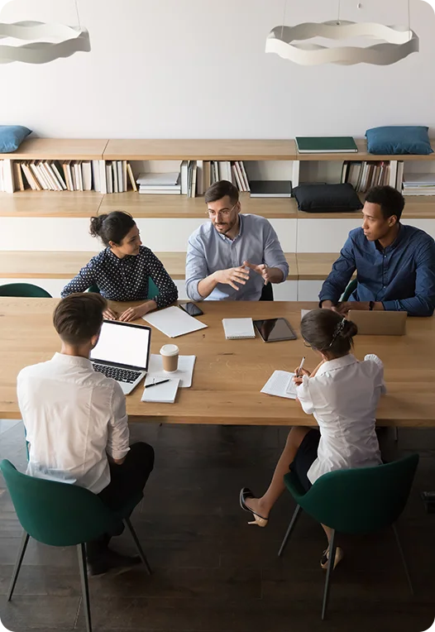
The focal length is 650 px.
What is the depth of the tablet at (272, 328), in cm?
311.9
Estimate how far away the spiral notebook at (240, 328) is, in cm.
312.7
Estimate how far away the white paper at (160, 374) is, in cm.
280.3
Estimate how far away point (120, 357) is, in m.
2.88
